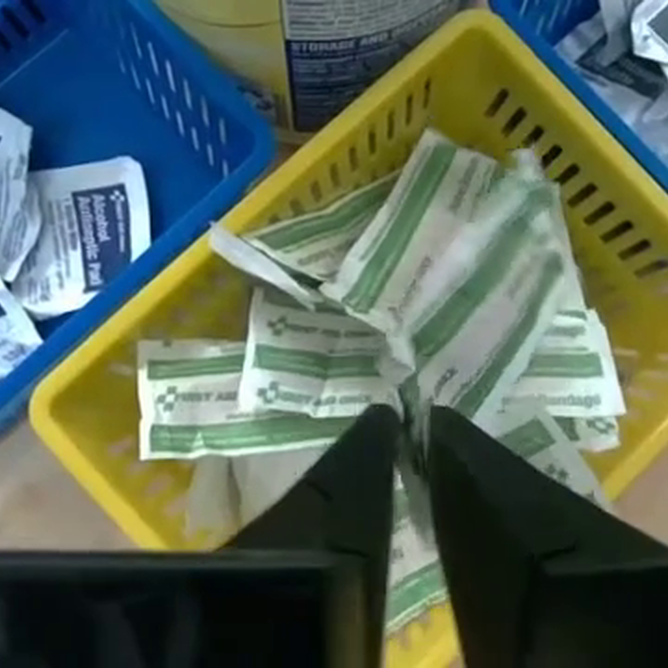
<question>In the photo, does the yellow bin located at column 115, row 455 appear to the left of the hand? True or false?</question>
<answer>True.</answer>
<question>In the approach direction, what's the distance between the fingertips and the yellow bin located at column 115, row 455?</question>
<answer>Around 32 mm.</answer>
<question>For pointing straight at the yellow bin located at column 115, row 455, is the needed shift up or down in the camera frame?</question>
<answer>Down.</answer>
